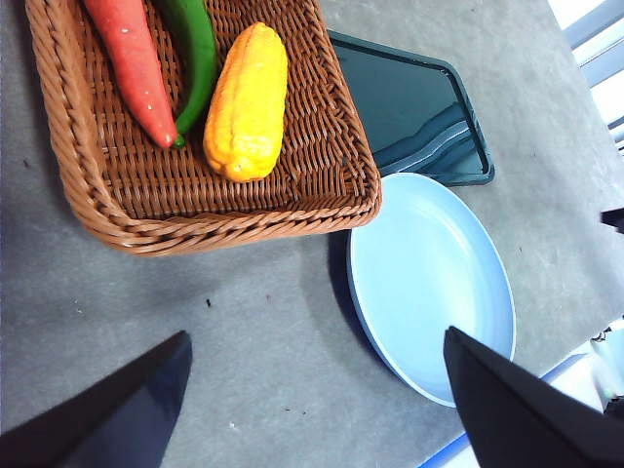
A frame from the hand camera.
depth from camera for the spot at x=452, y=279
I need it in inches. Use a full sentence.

The distance from the camera to the spot at x=452, y=279 is 16.7 in.

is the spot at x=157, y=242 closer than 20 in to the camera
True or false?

true

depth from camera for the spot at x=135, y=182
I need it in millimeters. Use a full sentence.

The range from the camera to the spot at x=135, y=182 is 268 mm.

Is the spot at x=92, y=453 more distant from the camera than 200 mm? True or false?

false

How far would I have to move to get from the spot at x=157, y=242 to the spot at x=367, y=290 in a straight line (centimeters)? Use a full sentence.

The direct distance between the spot at x=157, y=242 and the spot at x=367, y=290 works out to 19.1 cm.

